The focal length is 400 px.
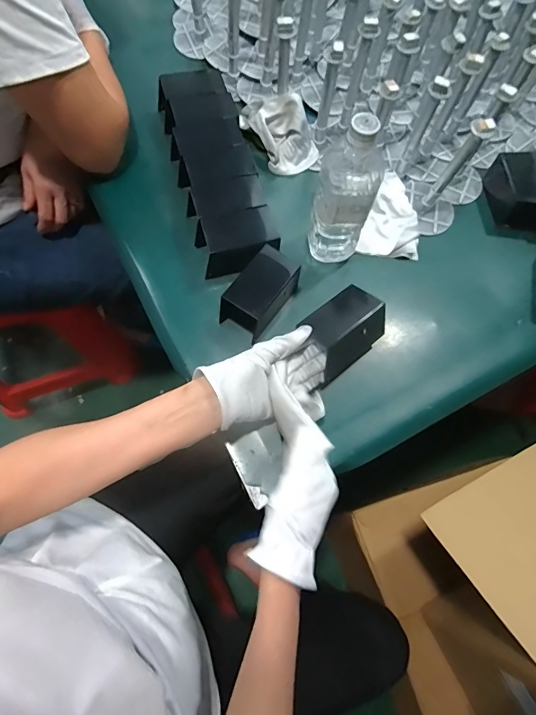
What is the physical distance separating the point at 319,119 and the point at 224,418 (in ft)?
1.559

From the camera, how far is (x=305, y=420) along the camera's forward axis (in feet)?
1.260

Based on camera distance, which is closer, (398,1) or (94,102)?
(94,102)

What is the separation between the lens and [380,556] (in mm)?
785

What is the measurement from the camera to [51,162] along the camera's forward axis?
609 mm

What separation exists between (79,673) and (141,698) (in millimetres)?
85

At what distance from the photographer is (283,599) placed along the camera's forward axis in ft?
1.175

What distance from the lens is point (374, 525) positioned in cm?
81.1

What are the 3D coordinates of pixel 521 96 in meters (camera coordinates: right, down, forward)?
(0.434, -0.446, 0.683)

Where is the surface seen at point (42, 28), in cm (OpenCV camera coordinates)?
(-24.2, -35.4, 42.9)

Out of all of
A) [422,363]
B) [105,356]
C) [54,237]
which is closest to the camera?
[422,363]

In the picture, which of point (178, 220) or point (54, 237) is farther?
point (54, 237)

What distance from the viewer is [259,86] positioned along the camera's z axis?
26.56 inches

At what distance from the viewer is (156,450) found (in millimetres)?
403

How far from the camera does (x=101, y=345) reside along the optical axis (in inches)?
41.97

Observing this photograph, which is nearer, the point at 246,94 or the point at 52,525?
the point at 52,525

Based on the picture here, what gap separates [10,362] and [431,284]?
1.264 m

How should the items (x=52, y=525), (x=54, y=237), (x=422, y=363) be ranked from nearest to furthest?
(x=52, y=525)
(x=422, y=363)
(x=54, y=237)

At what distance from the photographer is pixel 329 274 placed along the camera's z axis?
1.848ft

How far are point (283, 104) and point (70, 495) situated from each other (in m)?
0.586

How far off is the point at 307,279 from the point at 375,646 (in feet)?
1.996

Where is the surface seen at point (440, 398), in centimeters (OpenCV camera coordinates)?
(22.3, 5.2, 51.6)

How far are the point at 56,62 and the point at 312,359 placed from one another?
1.455 ft
